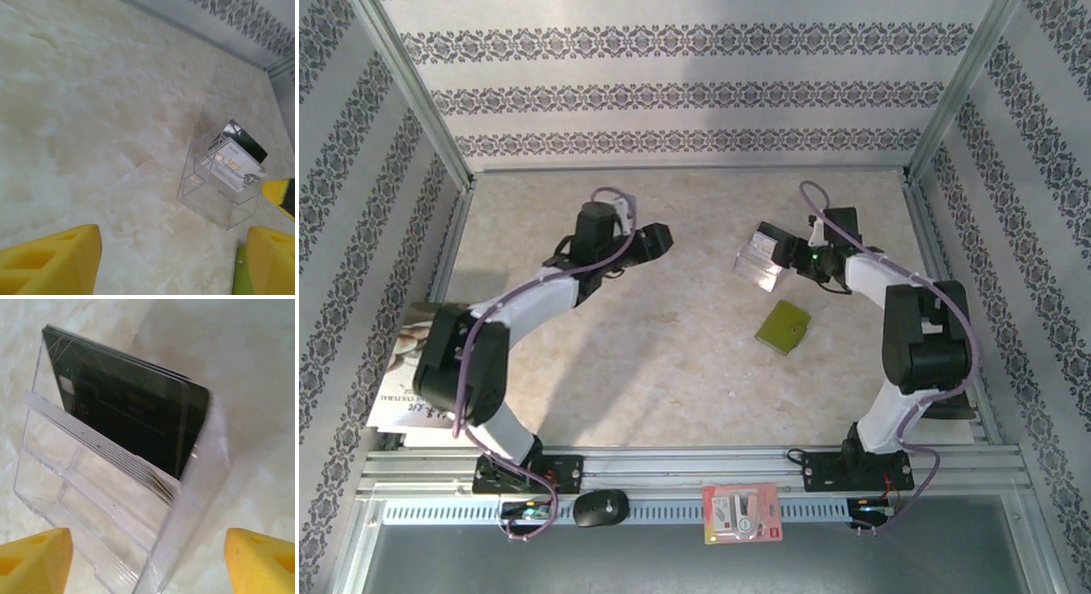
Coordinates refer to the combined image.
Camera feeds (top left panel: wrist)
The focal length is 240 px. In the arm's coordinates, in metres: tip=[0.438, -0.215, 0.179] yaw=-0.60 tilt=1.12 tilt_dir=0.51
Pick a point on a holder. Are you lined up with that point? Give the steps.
Holder: at (222, 193)
Going straight down, the gripper lands at: (44, 256)
Gap right in the image ≈ 0.238 m
Gap up in the image ≈ 0.102 m
Image right, in the arm's axes = (cos(yaw), sin(yaw)) = (cos(-0.60), sin(-0.60)) = (0.825, -0.565)
Image up, in the arm's axes = (-sin(yaw), cos(yaw)) = (0.565, 0.825)
Move = gap right × image right + gap up × image up = 0.238 × (0.825, -0.565) + 0.102 × (0.565, 0.825) = (0.254, -0.050) m
New position = tip + move = (0.438, -0.215) + (0.254, -0.050) = (0.692, -0.265) m
Length of the move = √(0.254² + (-0.050)²) = 0.259 m
Lined up (within 0.02 m)? 0.259 ≥ 0.02, so no
